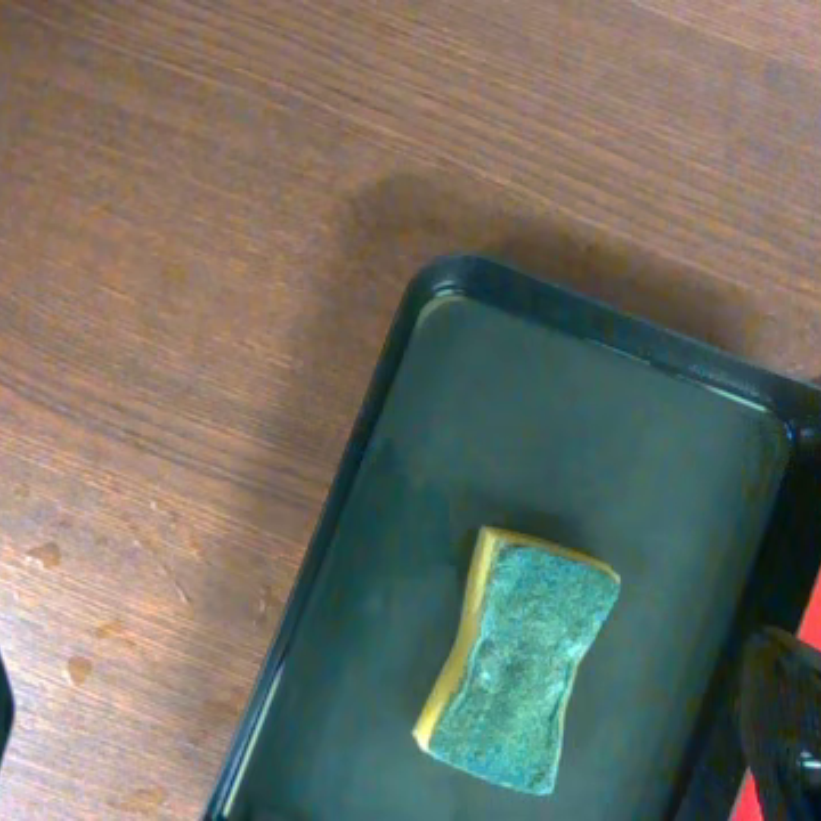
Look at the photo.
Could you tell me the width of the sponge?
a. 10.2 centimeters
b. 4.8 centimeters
b
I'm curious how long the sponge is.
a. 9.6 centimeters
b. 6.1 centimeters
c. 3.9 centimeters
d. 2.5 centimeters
a
